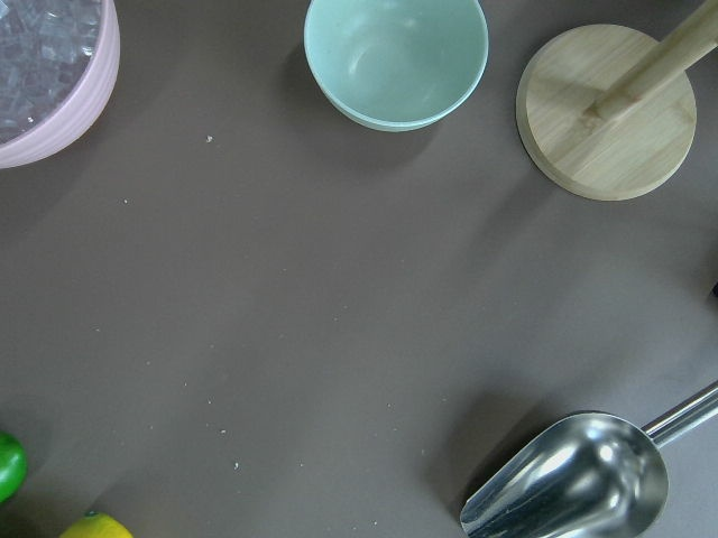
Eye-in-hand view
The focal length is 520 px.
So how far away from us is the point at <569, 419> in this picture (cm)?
37.1 cm

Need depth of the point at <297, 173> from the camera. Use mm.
417 mm

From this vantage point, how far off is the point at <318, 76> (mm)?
370 mm

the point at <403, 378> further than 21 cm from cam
yes

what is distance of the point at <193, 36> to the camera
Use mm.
425 mm

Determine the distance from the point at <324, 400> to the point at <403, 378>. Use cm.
6.3 cm

